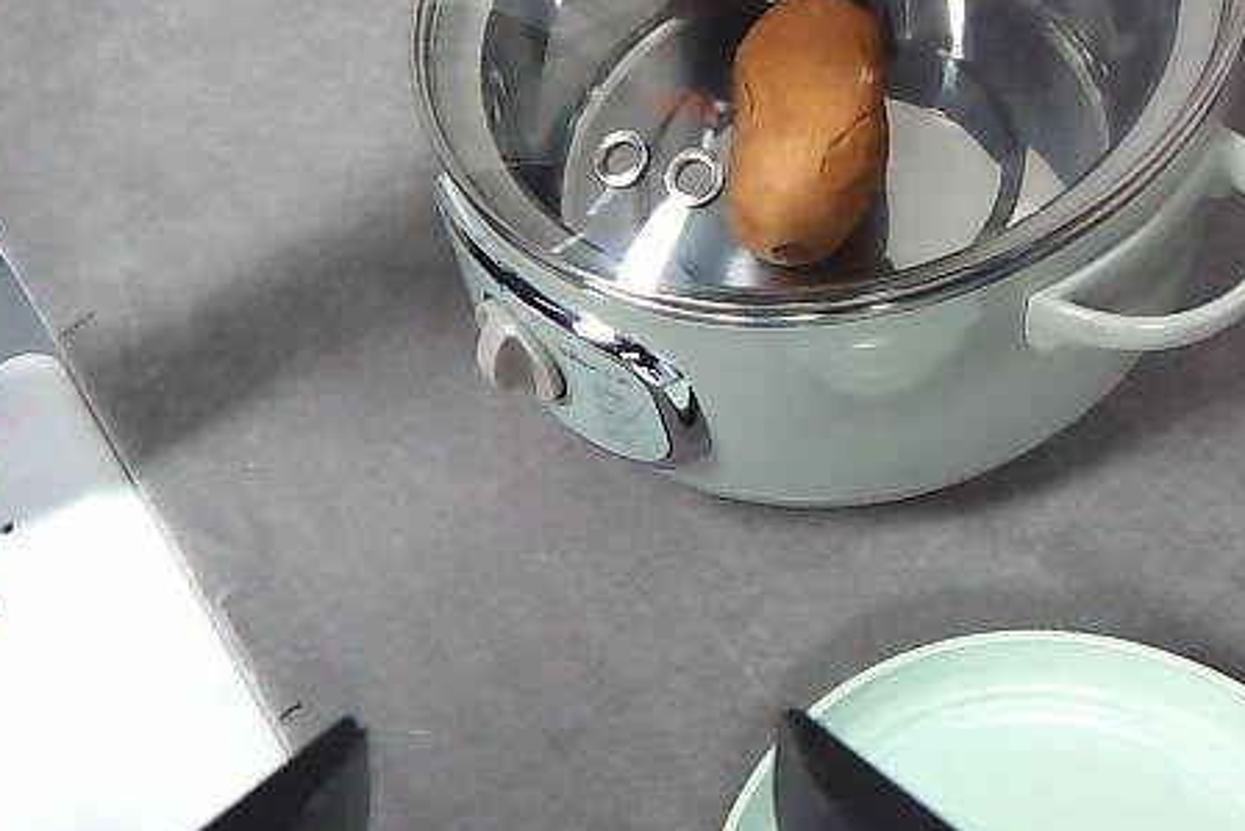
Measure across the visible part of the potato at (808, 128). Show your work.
Real size ~ 4.9 cm
Endpoints: (733, 124), (888, 134)
Apparent size = sqrt((888 - 733)**2 + (134 - 124)**2) = 155 px
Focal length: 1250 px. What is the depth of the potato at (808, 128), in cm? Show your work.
Distance = focal length * real size / apparent size = 1250 * 4.9 / 155 = 39.5 cm
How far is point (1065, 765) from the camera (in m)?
0.382
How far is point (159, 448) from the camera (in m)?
0.526
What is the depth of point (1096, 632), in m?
0.403
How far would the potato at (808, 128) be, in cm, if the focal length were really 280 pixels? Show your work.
Distance = focal length * real size / apparent size = 280 * 4.9 / 155 = 8.9 cm
